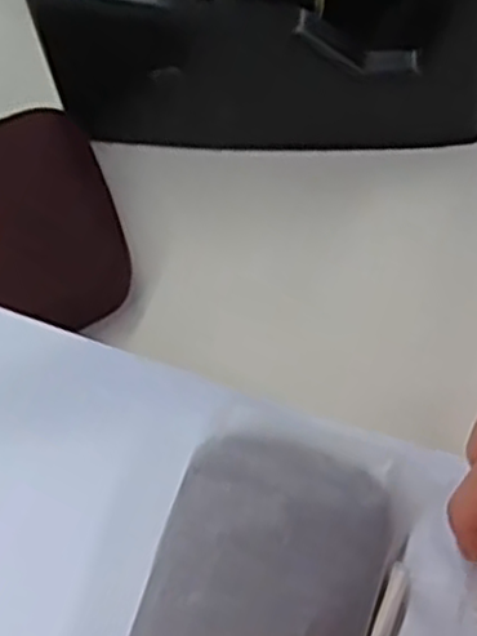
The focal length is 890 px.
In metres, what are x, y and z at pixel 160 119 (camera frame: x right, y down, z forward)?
(-0.037, -0.094, 0.427)

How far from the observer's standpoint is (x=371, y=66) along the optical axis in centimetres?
38.8

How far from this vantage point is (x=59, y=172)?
1.355 ft

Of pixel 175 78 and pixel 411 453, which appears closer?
pixel 411 453

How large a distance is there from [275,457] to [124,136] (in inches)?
7.40

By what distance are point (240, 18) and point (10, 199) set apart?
12.8cm

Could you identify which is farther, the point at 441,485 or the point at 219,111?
the point at 219,111

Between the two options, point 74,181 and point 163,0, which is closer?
point 163,0

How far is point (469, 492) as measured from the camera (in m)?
0.316

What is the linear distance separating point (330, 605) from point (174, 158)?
8.86 inches

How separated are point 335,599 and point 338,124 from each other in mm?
216

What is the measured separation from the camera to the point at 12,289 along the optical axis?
0.389m

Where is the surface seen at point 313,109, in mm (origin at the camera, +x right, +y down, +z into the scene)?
(35, -96, 410)

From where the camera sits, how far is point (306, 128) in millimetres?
422

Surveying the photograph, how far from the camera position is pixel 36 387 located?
37.6cm

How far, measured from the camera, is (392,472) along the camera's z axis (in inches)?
13.42

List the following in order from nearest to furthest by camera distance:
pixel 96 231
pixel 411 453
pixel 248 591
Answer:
pixel 248 591 → pixel 411 453 → pixel 96 231

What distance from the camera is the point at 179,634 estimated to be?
31.3 cm

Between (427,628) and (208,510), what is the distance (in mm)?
96

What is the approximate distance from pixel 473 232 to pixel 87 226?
205 mm

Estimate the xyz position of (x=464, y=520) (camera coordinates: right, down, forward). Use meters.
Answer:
(0.083, 0.074, 0.318)

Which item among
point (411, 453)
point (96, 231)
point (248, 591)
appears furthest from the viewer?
point (96, 231)

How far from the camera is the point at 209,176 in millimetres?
432
